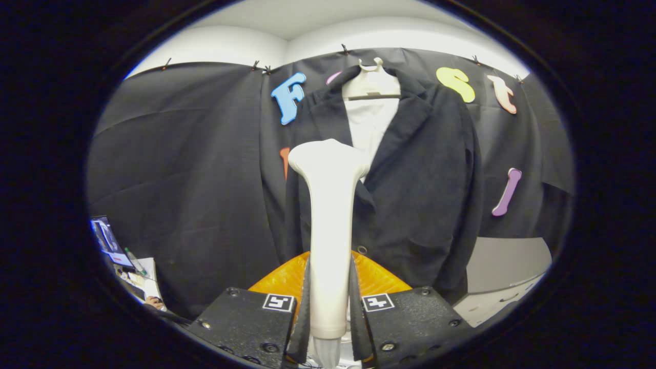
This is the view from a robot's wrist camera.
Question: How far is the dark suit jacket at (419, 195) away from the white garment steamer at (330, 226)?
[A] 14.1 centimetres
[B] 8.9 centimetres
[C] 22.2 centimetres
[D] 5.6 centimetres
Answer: [C]

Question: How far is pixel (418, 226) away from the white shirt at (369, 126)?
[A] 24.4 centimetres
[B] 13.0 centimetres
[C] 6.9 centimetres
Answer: [A]

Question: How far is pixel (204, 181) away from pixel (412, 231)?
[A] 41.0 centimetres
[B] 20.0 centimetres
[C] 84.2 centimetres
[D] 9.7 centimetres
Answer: [C]

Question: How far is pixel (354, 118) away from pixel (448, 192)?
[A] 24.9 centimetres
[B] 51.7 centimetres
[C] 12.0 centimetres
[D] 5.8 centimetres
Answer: [A]

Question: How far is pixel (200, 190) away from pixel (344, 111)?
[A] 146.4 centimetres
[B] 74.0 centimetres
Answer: [B]

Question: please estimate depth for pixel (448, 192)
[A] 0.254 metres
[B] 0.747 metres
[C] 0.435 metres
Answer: [A]

